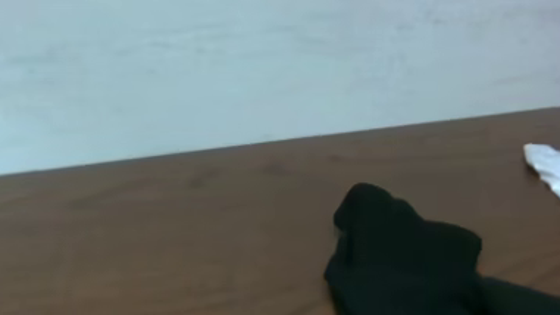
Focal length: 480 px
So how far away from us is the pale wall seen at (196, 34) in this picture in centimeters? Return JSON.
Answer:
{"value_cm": 56.0}
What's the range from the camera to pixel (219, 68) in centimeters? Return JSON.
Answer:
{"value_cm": 58.2}
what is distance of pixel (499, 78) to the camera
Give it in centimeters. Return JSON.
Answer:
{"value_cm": 66.6}
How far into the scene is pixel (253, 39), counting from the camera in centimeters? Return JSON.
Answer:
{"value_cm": 57.7}
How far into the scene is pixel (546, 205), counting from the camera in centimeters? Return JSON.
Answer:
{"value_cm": 47.5}
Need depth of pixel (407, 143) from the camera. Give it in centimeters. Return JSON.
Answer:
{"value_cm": 61.7}
